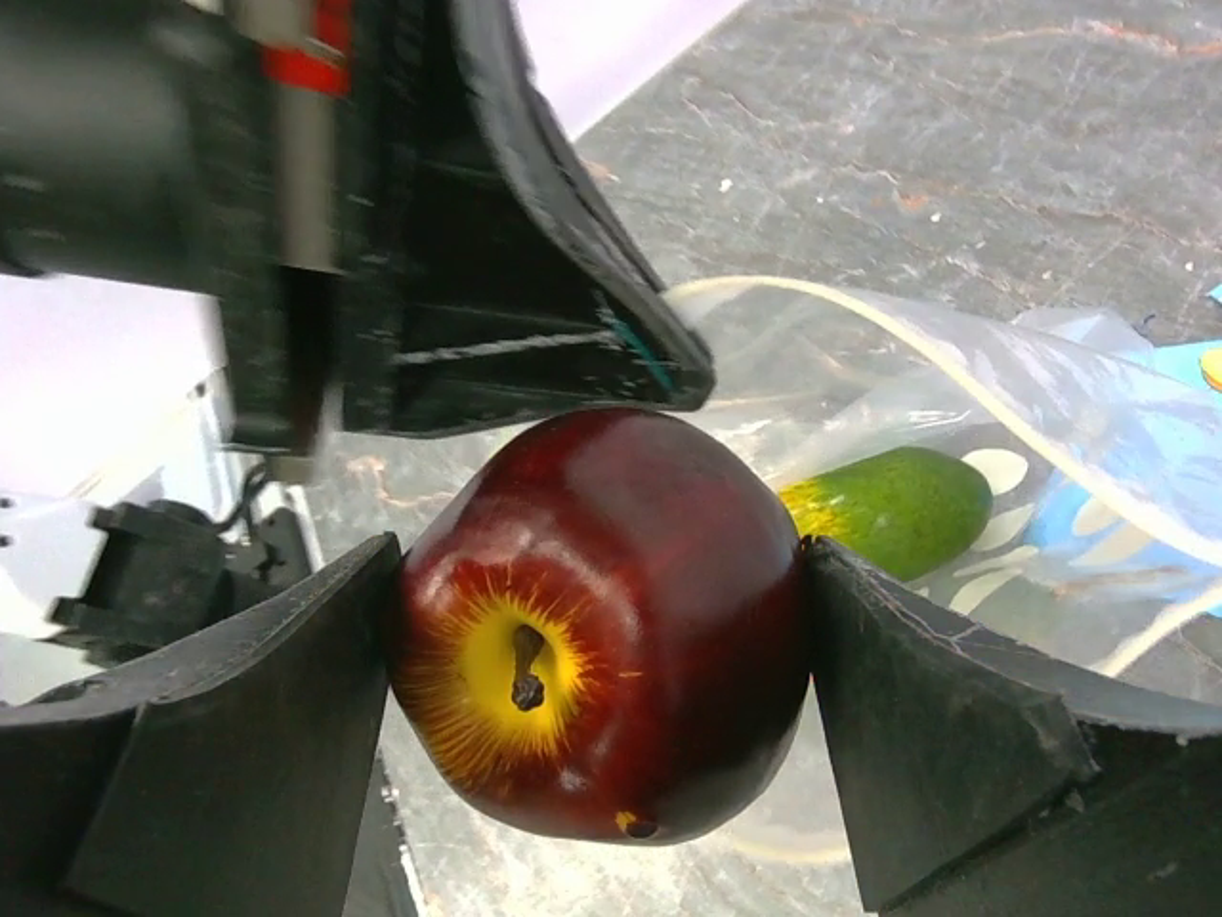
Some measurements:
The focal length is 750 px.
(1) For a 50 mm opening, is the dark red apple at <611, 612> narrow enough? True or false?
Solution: false
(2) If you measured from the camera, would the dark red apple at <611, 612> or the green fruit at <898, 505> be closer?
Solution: dark red apple
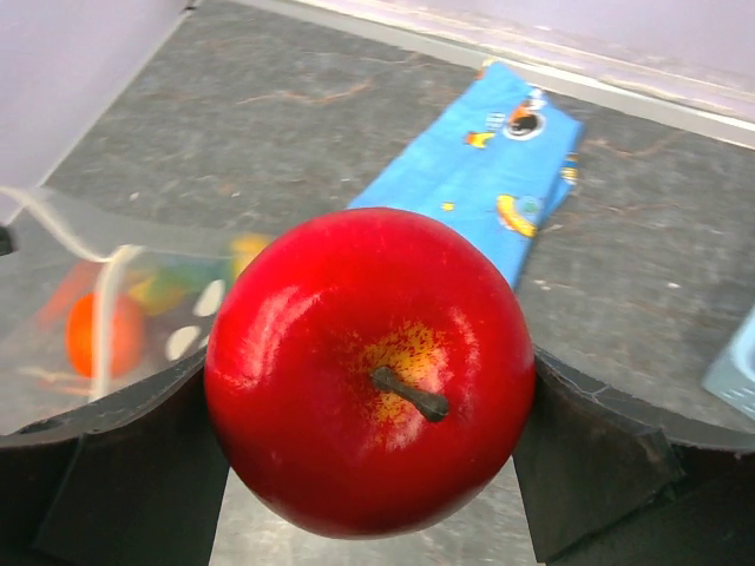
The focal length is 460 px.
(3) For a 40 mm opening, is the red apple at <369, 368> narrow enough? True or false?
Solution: false
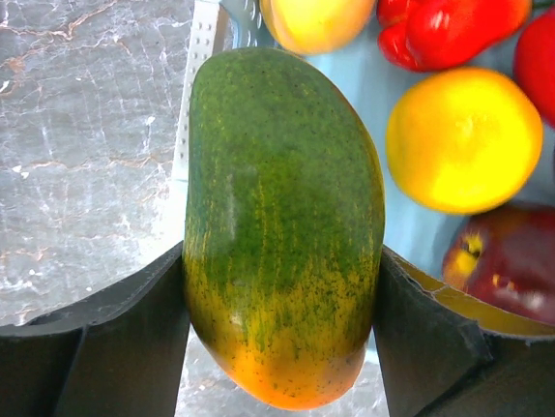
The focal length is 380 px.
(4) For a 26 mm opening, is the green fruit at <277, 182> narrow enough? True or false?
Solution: false
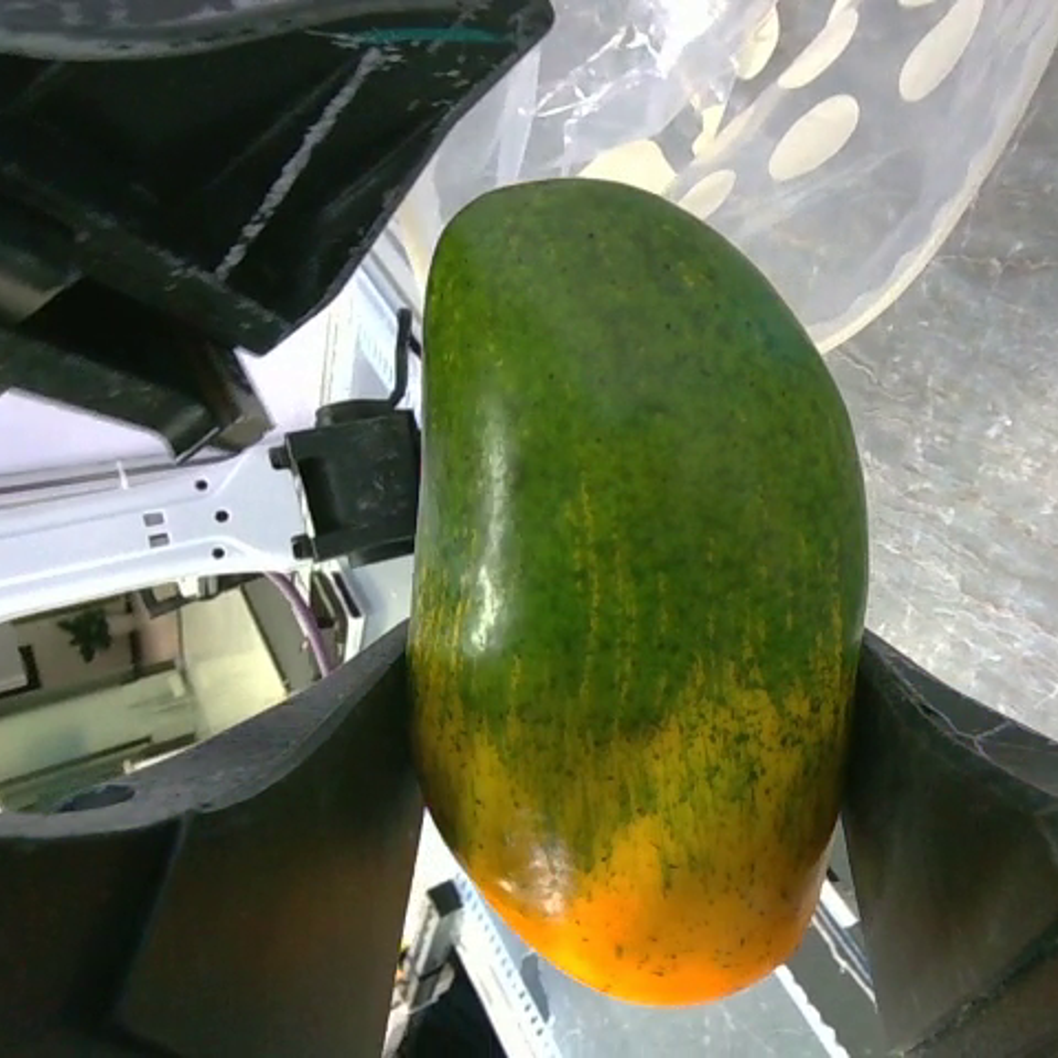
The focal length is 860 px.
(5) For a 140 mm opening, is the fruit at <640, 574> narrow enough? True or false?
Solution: true
